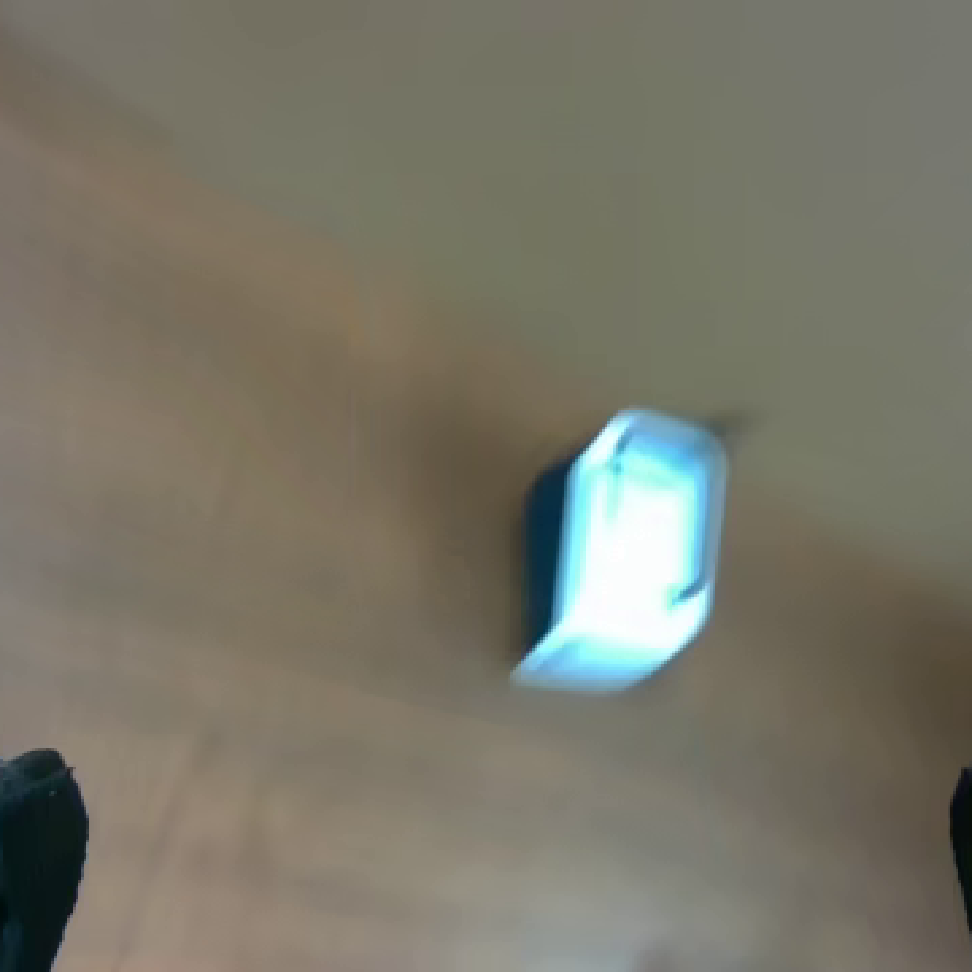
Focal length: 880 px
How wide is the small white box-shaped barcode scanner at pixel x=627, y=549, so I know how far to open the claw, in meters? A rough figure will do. approximately 0.10 m
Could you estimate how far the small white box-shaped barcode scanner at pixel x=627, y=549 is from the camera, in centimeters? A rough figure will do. approximately 43 cm
